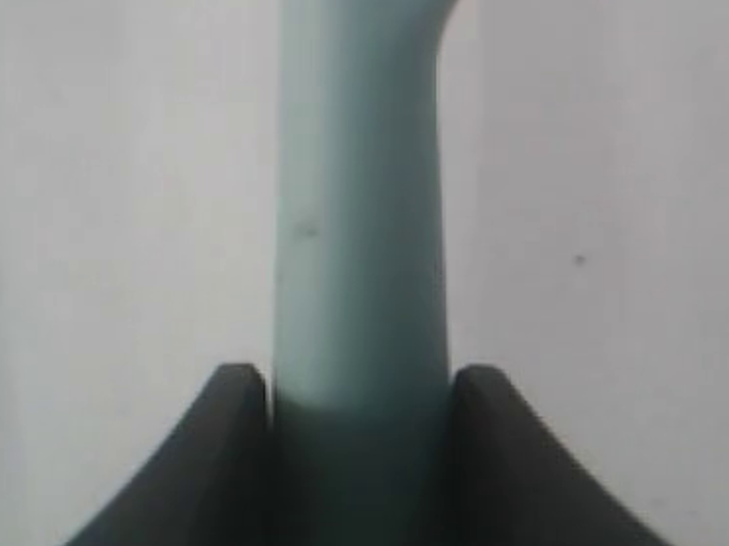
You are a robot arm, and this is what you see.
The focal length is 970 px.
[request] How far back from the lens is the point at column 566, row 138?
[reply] 162 millimeters
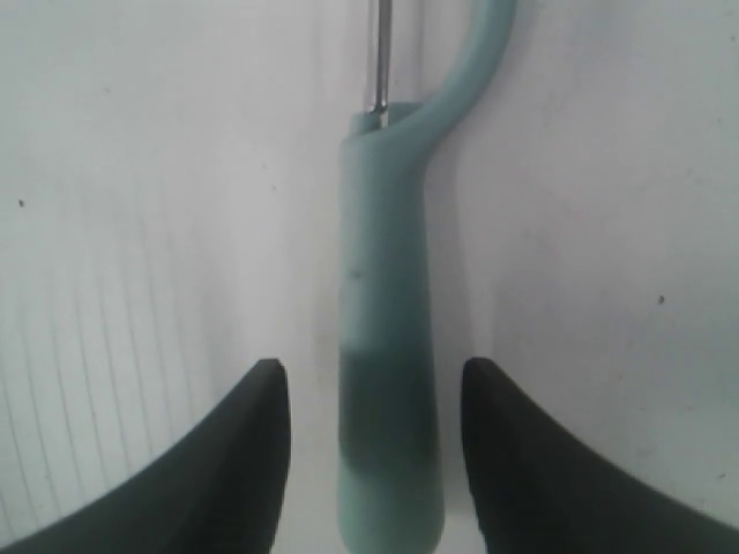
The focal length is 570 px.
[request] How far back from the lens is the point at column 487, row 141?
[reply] 120 millimeters
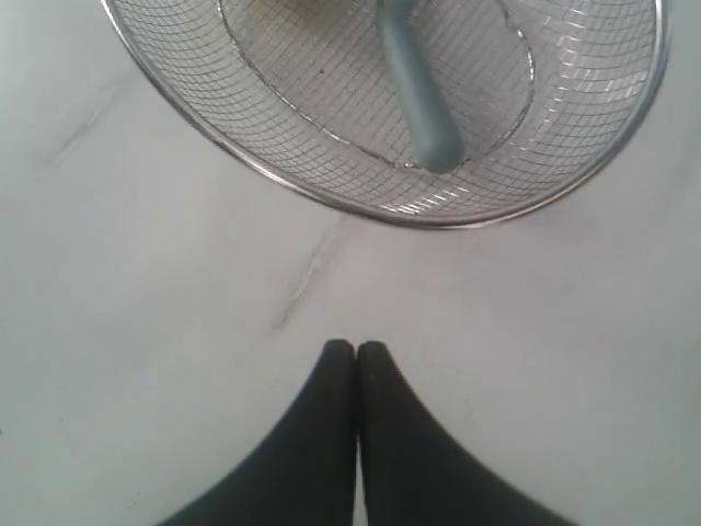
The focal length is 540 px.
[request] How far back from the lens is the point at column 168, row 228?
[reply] 316 millimeters
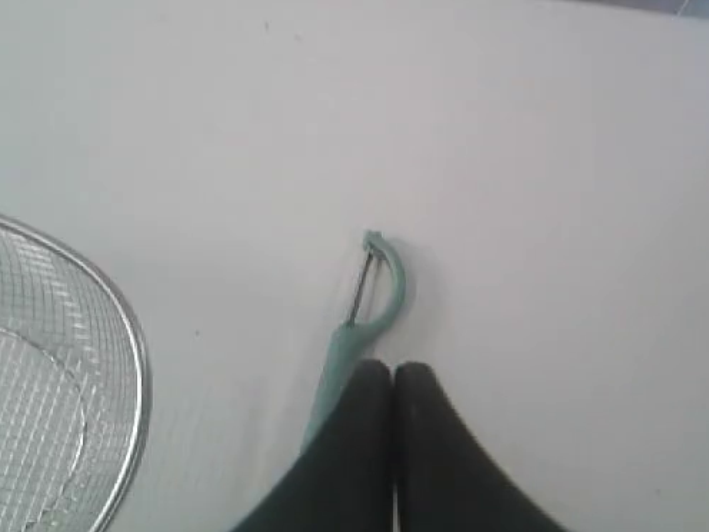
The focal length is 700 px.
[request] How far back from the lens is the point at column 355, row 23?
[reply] 492 millimeters
